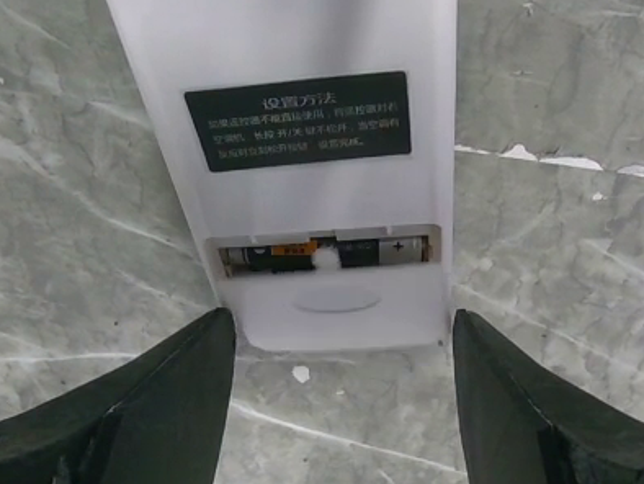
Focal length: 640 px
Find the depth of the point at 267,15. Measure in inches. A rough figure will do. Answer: About 4 in.
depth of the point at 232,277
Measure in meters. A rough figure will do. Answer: Maybe 0.14 m.
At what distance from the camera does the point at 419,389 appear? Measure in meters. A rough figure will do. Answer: Around 0.20 m.
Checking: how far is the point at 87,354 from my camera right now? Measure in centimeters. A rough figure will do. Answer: Maybe 18 cm.
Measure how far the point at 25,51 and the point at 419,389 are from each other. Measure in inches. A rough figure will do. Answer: Just about 5 in.
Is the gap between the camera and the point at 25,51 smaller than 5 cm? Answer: no
